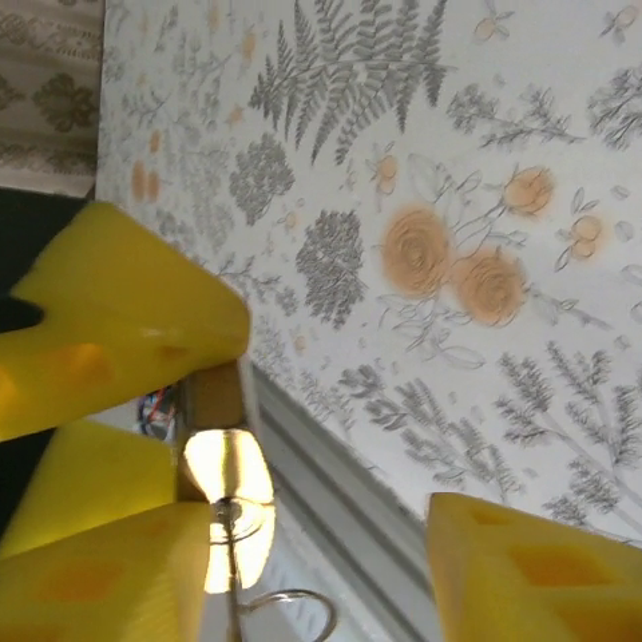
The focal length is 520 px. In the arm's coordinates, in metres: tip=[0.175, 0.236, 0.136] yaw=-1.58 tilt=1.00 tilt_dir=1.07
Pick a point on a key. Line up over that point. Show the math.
Key: pixel (230, 520)
Going straight down, the gripper lands at: (627, 419)
Offset right in the picture ≈ -0.009 m
Offset up in the picture ≈ 0.000 m
Picture right, in the arm's axes = (cos(yaw), sin(yaw)) = (cos(-1.58), sin(-1.58)) = (-0.009, -1.000)
Picture up, in the arm's axes = (-sin(yaw), cos(yaw)) = (1.000, -0.009)
Move = offset right · picture right + offset up · picture up = -0.009 · (-0.009, -1.000) + 0.000 · (1.000, -0.009) = (0.000, 0.009) m
Goal = tip + move = (0.175, 0.236) + (0.000, 0.009) = (0.175, 0.245) m
Length of the move = √(0.000² + 0.009²) = 0.009 m
Lined up to begin with (within 0.02 m)? 0.009 < 0.02, so yes
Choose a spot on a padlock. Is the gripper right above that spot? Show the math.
Padlock: pixel (230, 467)
Going straight down, the gripper lands at: (627, 419)
Offset right in the picture ≈ -0.003 m
Offset up in the picture ≈ 0.012 m (measured parallel to the ground, though from here the point appears below the landing spot)
Picture right, in the arm's axes = (cos(yaw), sin(yaw)) = (cos(-1.58), sin(-1.58)) = (-0.009, -1.000)
Picture up, in the arm's axes = (-sin(yaw), cos(yaw)) = (1.000, -0.009)
Move = offset right · picture right + offset up · picture up = -0.003 · (-0.009, -1.000) + 0.012 · (1.000, -0.009) = (0.012, 0.003) m
Goal = tip + move = (0.175, 0.236) + (0.012, 0.003) = (0.187, 0.239) m
Length of the move = √(0.012² + 0.003²) = 0.012 m
Lined up (within 0.02 m)? 0.012 < 0.02, so yes
